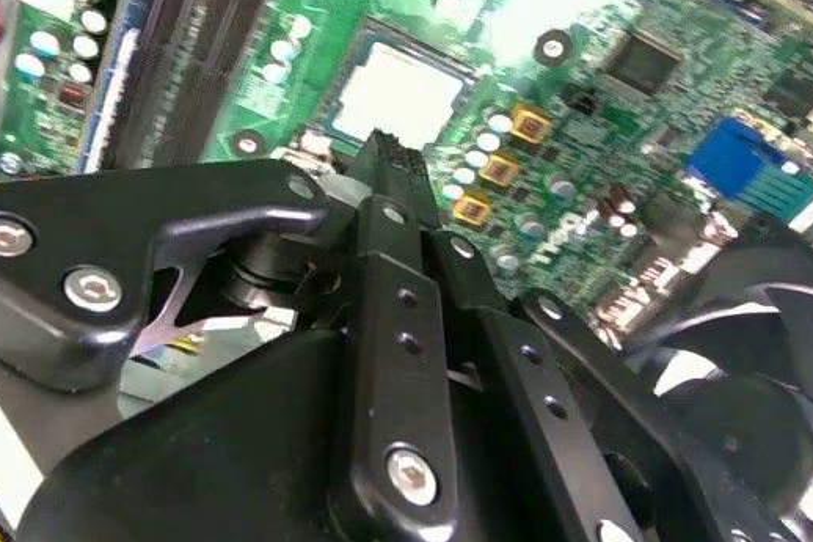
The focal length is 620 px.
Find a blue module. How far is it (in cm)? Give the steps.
Location: (735, 162)
Opposite edges: (706, 138), (797, 215)
Apparent size = sqrt((797 - 706)^2 + (215 - 138)^2) = 119 px
Real size ≈ 3.7 cm
Depth = focal length * real size / apparent size = 620 * 3.7 / 119 = 19.3 cm
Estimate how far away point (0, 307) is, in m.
0.066
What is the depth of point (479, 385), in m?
0.092
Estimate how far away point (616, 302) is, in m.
0.251
